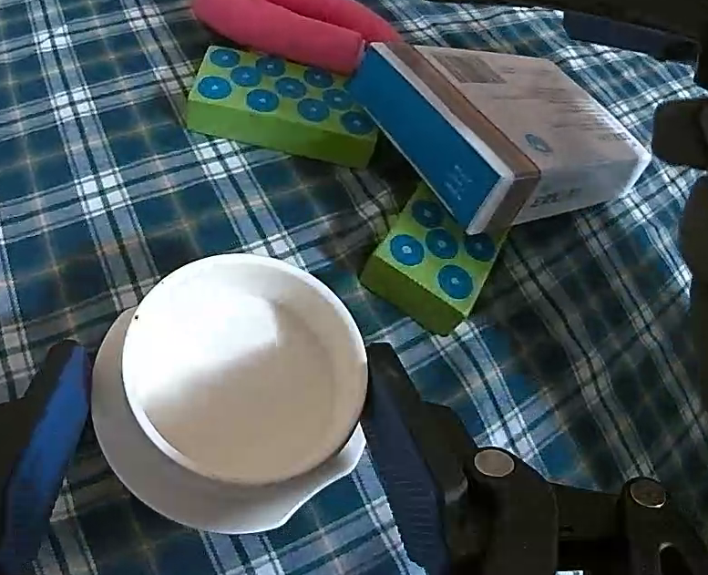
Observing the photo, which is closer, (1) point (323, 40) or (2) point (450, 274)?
(2) point (450, 274)

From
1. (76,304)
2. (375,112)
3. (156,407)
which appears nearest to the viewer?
(156,407)

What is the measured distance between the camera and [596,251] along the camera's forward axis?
19.2 cm

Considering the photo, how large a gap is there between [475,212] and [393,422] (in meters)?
0.064

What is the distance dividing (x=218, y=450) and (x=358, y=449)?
0.031 m

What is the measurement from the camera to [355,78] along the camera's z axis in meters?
0.164

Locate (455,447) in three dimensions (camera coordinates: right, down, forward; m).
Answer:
(0.017, 0.026, 0.089)

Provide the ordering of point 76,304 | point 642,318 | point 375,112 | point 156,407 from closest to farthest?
point 156,407
point 76,304
point 375,112
point 642,318

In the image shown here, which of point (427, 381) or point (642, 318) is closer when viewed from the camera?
point (427, 381)

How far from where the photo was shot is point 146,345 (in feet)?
0.342

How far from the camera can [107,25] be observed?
18.3cm

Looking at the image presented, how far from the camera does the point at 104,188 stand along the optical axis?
0.490ft

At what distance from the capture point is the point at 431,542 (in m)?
0.077

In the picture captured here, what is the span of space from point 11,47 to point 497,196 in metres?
0.176

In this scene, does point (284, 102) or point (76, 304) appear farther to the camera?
point (284, 102)

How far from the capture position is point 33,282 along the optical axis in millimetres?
130

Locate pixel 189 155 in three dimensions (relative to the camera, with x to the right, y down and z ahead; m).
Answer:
(-0.050, -0.040, 0.163)

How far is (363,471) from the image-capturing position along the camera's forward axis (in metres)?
0.133

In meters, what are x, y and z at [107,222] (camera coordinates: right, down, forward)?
(-0.068, -0.017, 0.145)

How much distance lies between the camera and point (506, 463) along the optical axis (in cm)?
8.5

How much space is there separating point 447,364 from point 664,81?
0.789ft

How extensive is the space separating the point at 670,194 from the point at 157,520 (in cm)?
23.5

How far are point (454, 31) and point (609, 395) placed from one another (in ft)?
0.557
